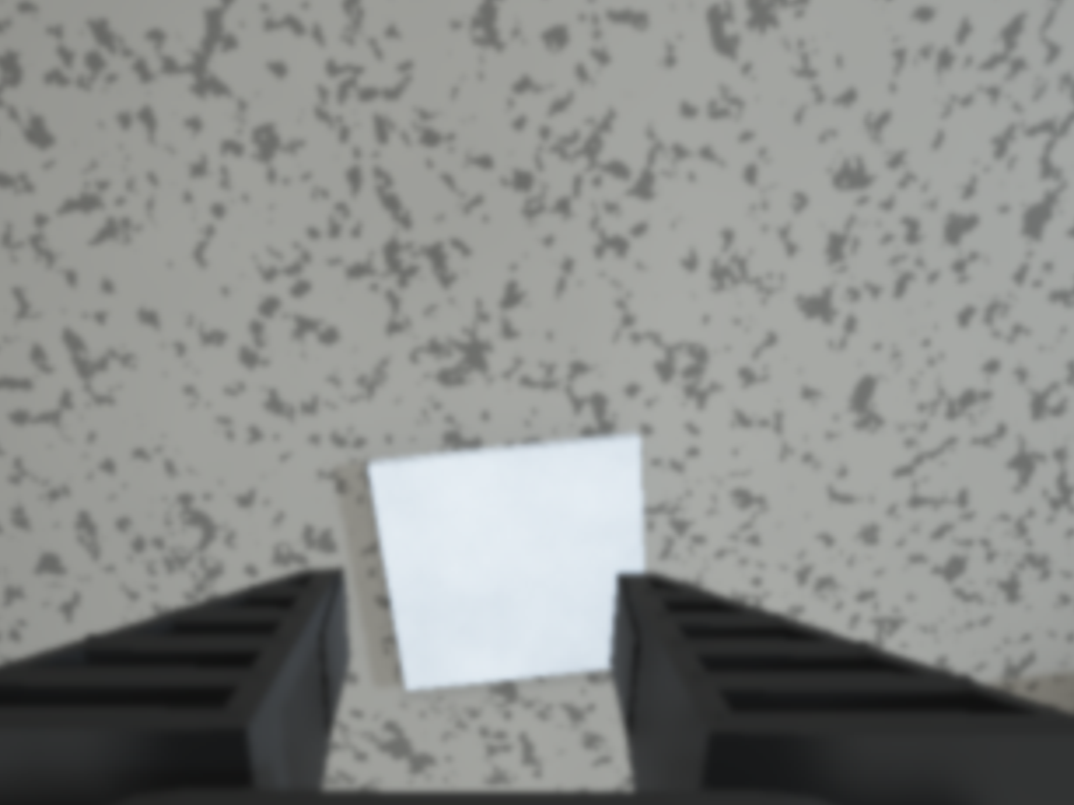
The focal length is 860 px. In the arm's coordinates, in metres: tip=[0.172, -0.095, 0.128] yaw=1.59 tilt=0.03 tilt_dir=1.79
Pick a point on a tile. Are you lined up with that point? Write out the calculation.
Tile: at (509, 554)
Going straight down, the gripper lands at: (470, 406)
Gap right in the image ~ 0.010 m
Gap up in the image ~ -0.037 m
Image right, in the arm's axes = (cos(yaw), sin(yaw)) = (cos(1.59), sin(1.59)) = (-0.019, 1.000)
Image up, in the arm's axes = (-sin(yaw), cos(yaw)) = (-1.000, -0.019)
Move = gap right * image right + gap up * image up = 0.010 * (-0.019, 1.000) + (-0.037) * (-1.000, -0.019) = (0.037, 0.011) m
New position = tip + move = (0.172, -0.095) + (0.037, 0.011) = (0.209, -0.084) m
Distance to move = sqrt(0.037**2 + 0.011**2) = 0.039 m
Lined up (within 0.02 m)? 0.039 >= 0.02, so no
